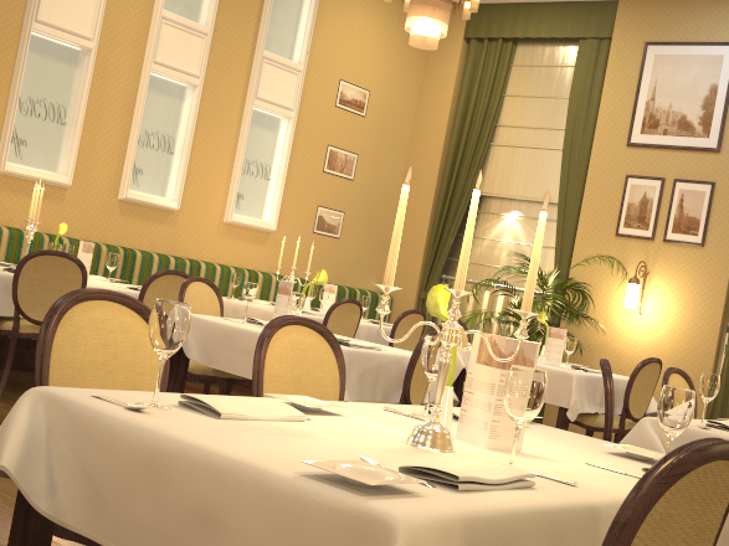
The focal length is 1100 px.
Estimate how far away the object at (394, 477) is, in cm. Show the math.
Endpoints: (359, 456), (433, 486)
Physical size ≈ 14.8 cm
Size in the image = sqrt((433 - 359)^2 + (486 - 456)^2) = 80 px
Distance = focal length * physical size / size in the image = 1100 * 14.8 / 80 = 203.5 cm
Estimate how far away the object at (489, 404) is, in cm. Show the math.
Endpoints: (503, 336), (472, 445)
Physical size ≈ 27.7 cm
Size in the image = sqrt((503 - 472)^2 + (445 - 336)^2) = 113 px
Distance = focal length * physical size / size in the image = 1100 * 27.7 / 113 = 269.6 cm
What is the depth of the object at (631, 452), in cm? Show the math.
Endpoints: (605, 444), (659, 459)
Physical size ≈ 15.4 cm
Size in the image = sqrt((659 - 605)^2 + (459 - 444)^2) = 56 px
Distance = focal length * physical size / size in the image = 1100 * 15.4 / 56 = 302.5 cm
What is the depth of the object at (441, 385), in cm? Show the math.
Endpoints: (449, 286), (443, 434)
Physical size ≈ 36.9 cm
Size in the image = sqrt((449 - 443)^2 + (434 - 286)^2) = 148 px
Distance = focal length * physical size / size in the image = 1100 * 36.9 / 148 = 274.3 cm
